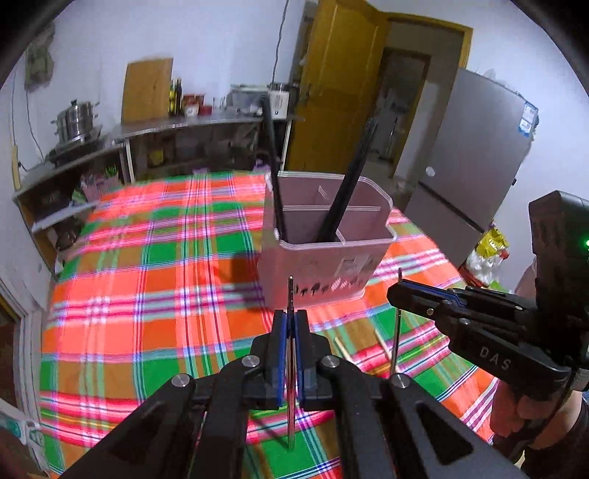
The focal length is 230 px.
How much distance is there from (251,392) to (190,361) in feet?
0.592

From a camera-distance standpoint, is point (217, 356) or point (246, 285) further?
point (246, 285)

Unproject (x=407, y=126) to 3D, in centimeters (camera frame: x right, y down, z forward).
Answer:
(156.4, -177.5, 238.7)

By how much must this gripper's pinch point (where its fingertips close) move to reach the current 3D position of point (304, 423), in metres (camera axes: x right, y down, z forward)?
(0.013, 0.133, 0.053)

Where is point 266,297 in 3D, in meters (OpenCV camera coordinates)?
(-0.032, 0.051, 0.283)

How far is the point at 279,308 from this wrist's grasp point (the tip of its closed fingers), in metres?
0.152

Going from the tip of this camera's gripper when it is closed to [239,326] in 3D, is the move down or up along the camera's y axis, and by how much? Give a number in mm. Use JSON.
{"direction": "down", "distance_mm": 46}

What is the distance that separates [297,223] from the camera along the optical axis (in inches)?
9.55

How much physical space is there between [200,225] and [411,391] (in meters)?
0.370

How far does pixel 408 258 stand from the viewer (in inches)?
15.67

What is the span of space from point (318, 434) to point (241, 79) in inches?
73.62

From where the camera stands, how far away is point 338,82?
133.7 cm

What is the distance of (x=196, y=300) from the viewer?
0.862ft

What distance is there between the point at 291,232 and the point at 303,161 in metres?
1.639

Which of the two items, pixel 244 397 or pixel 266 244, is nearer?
pixel 244 397

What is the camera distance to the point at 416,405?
54 mm

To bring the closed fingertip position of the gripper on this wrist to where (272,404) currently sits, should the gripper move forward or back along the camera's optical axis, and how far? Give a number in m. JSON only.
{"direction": "back", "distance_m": 0.063}

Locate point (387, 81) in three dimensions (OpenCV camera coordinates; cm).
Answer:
(154.5, -283.9, 259.1)

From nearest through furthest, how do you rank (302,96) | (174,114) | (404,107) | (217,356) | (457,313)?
(457,313) → (217,356) → (174,114) → (302,96) → (404,107)

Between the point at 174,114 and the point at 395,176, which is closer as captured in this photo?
the point at 174,114

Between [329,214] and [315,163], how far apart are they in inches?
68.31

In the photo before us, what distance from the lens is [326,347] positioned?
0.297 ft

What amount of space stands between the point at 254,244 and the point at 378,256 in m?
0.184

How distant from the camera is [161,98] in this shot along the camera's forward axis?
3.209ft

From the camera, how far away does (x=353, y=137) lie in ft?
6.164

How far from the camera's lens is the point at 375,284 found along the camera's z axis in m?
0.339

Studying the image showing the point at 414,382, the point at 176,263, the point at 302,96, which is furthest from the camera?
the point at 302,96
